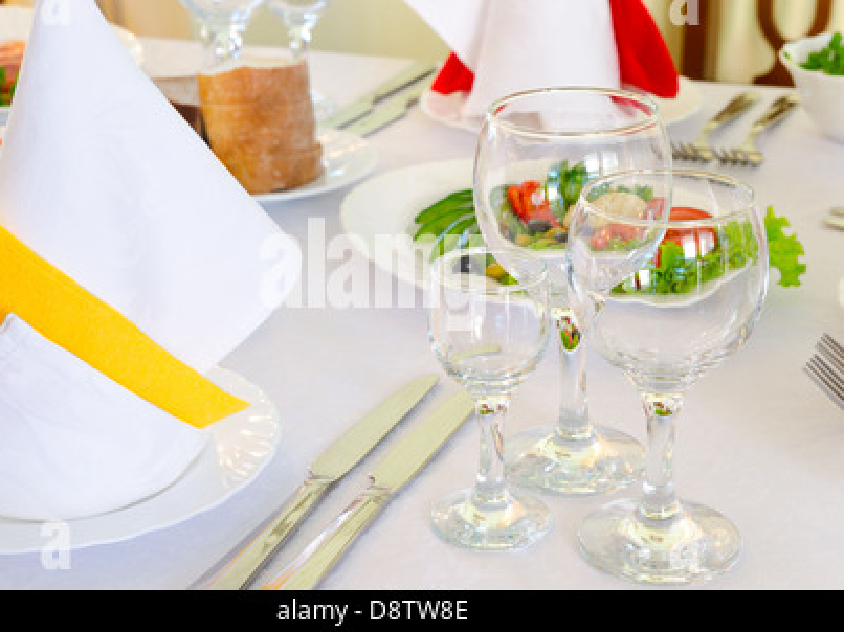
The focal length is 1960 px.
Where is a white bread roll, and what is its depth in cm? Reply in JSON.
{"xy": [262, 124], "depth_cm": 109.8}
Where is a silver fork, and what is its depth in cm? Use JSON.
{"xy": [713, 126], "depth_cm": 120.7}
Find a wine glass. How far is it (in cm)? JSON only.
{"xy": [664, 346], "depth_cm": 74.2}
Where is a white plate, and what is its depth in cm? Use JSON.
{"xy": [474, 124], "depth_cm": 122.0}
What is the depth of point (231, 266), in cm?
81.4
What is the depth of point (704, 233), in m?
0.728
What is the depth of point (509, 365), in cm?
77.8
